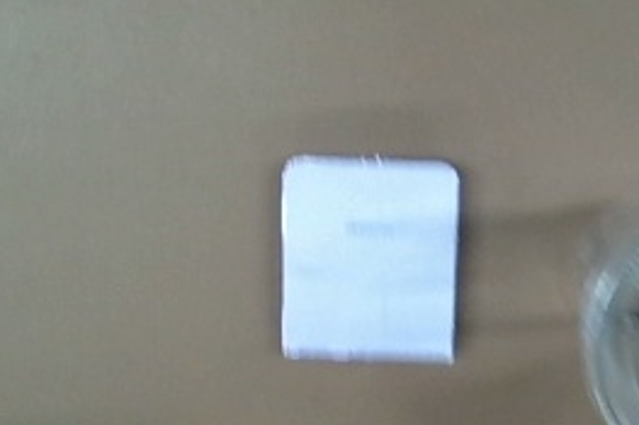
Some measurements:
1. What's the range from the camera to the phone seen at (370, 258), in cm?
41.3 centimetres
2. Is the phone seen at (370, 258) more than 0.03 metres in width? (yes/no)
Yes
